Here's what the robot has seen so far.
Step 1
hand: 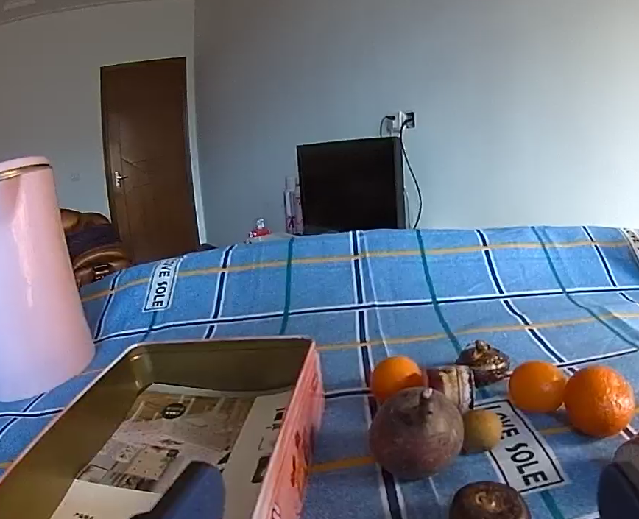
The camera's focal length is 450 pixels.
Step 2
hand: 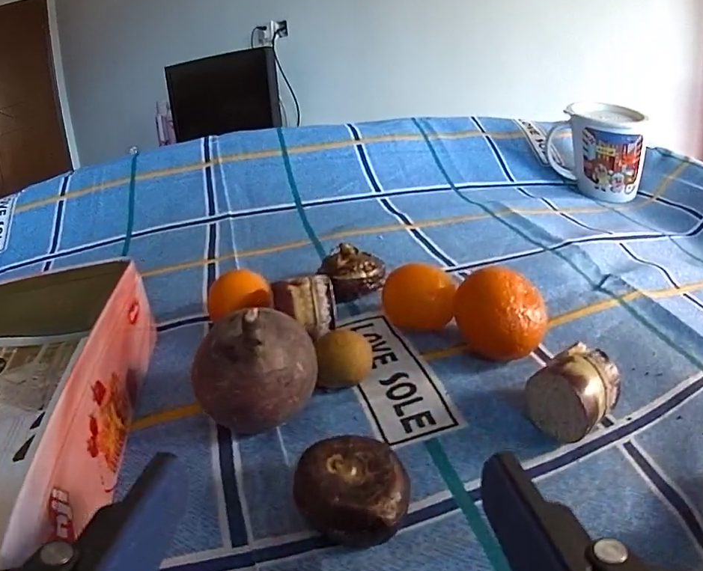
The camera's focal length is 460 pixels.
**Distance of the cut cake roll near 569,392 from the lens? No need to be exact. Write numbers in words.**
fifteen centimetres

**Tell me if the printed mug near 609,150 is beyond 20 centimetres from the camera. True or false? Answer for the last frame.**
true

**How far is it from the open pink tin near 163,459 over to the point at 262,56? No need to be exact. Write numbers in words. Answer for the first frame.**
three hundred thirteen centimetres

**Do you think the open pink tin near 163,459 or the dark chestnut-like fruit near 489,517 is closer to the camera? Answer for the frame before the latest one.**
the dark chestnut-like fruit

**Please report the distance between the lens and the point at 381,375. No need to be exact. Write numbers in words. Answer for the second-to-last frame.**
twenty-nine centimetres

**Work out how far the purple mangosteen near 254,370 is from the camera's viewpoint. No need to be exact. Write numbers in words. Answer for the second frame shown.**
sixteen centimetres

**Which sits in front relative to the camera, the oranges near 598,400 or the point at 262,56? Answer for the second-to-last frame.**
the oranges near 598,400

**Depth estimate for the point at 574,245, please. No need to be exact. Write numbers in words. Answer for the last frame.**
thirty-two centimetres

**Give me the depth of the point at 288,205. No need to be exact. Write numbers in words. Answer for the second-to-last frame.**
two hundred sixty-six centimetres

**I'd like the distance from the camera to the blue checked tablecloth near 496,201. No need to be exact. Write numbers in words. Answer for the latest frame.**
forty-one centimetres

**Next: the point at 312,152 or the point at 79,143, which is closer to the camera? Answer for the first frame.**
the point at 312,152

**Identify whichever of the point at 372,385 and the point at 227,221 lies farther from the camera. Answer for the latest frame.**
the point at 227,221

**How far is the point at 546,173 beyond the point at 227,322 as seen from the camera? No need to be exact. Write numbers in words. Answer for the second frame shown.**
thirty-three centimetres

